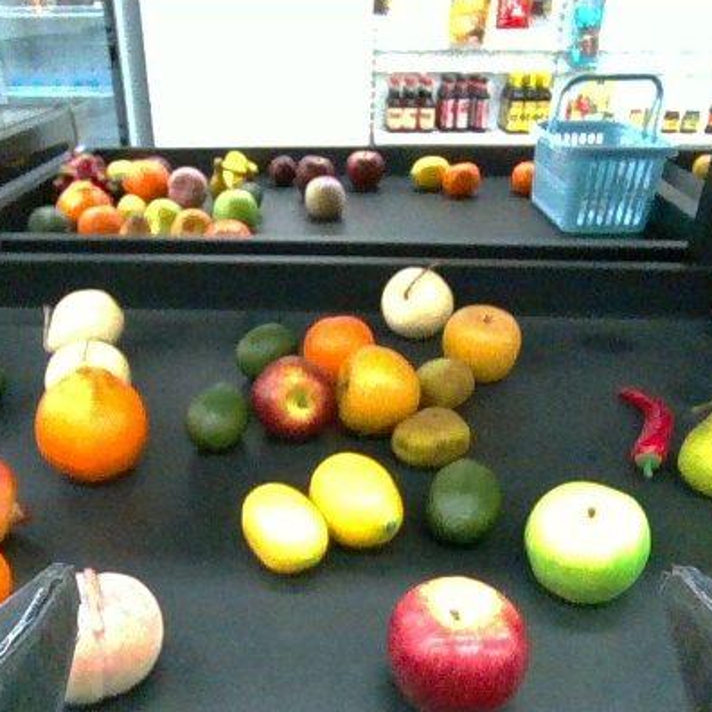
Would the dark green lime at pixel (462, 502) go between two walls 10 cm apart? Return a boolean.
true
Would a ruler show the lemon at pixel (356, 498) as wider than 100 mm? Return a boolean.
false
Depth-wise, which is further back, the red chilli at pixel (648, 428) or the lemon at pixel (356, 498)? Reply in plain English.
Of the red chilli at pixel (648, 428) and the lemon at pixel (356, 498), the one sitting further away is the red chilli.
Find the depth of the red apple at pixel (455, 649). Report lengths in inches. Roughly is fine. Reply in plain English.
The depth of the red apple at pixel (455, 649) is 16 in.
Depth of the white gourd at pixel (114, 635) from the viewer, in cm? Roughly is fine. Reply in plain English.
The range from the camera to the white gourd at pixel (114, 635) is 42 cm.
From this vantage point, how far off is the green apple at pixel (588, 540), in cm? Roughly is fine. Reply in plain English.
Seen from the camera, the green apple at pixel (588, 540) lies at a depth of 50 cm.
